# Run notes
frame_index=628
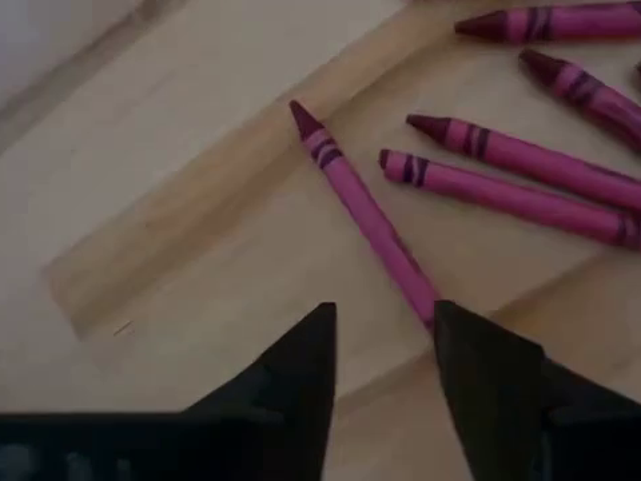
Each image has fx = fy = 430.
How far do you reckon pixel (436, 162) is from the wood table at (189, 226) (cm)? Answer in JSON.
{"estimate_cm": 8}

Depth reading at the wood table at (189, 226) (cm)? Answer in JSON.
{"estimate_cm": 15}

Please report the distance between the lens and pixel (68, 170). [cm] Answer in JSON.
{"estimate_cm": 16}

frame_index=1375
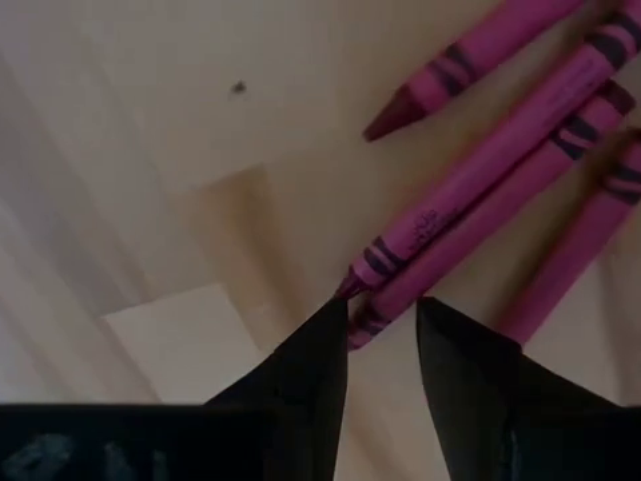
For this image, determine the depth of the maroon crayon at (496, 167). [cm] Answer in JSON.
{"estimate_cm": 9}

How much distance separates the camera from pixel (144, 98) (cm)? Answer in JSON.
{"estimate_cm": 10}

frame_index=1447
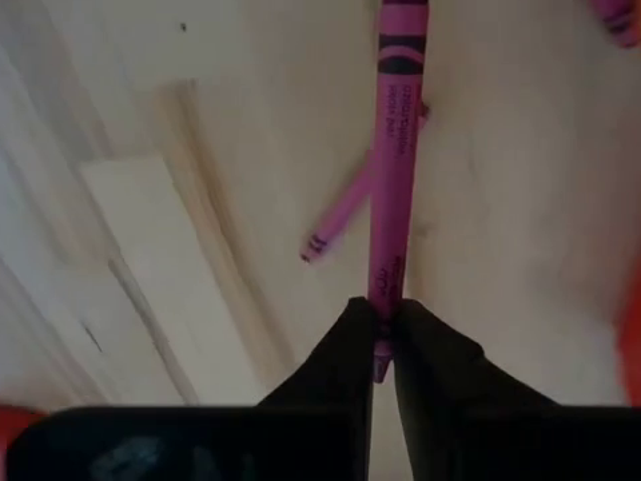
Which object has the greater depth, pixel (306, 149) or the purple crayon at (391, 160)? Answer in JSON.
{"estimate": "pixel (306, 149)"}

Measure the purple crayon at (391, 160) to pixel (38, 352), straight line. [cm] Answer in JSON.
{"estimate_cm": 27}

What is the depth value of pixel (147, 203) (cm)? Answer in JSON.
{"estimate_cm": 20}

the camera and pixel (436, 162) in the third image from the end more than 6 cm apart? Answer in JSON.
{"estimate": true}

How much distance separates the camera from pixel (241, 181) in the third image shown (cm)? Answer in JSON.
{"estimate_cm": 18}

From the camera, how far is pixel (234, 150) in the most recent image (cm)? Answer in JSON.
{"estimate_cm": 18}

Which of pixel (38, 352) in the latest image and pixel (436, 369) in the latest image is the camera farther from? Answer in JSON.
{"estimate": "pixel (38, 352) in the latest image"}

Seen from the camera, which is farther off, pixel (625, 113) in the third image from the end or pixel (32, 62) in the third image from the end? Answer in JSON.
{"estimate": "pixel (32, 62) in the third image from the end"}

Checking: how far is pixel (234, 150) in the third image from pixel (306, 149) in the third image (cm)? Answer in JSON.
{"estimate_cm": 3}

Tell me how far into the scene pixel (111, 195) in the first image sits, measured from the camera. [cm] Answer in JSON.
{"estimate_cm": 15}

